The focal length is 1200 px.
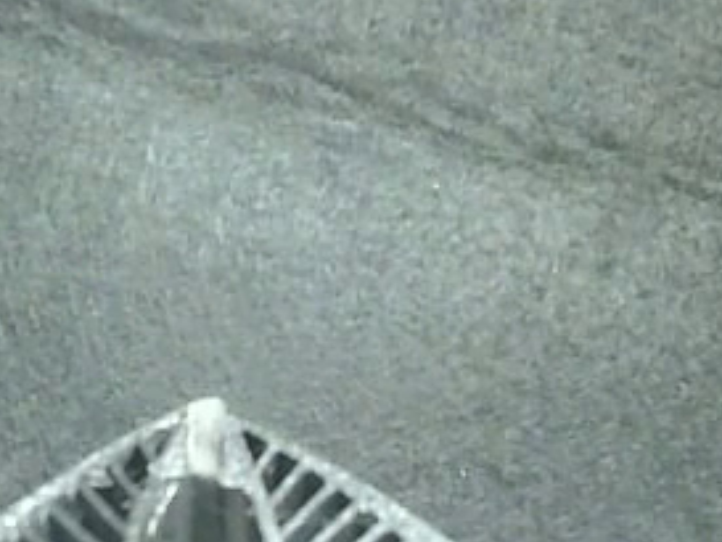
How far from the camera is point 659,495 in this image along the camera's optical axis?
0.179 m

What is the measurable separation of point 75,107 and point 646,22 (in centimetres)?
9.9

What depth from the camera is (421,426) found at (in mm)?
178

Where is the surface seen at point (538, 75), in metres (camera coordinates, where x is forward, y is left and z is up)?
(0.203, -0.030, 0.033)

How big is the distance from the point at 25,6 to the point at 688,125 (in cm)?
11.2

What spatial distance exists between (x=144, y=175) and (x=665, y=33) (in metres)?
0.093

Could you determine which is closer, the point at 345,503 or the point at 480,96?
the point at 345,503

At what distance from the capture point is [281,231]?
0.612 ft

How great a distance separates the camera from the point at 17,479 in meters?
0.167

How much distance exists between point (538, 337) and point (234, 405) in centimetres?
4.8

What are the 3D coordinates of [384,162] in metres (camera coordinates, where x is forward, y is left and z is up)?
(0.193, -0.004, 0.018)

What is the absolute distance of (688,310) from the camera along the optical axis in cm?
19.1

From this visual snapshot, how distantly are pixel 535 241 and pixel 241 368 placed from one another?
0.051 metres

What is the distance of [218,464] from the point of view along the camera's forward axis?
120 millimetres

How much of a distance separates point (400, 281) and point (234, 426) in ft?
0.215

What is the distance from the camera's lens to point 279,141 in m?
0.192

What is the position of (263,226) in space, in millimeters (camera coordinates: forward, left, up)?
(186, 15, 7)

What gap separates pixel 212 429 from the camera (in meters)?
0.124

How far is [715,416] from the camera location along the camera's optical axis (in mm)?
185

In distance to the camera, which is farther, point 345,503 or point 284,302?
point 284,302
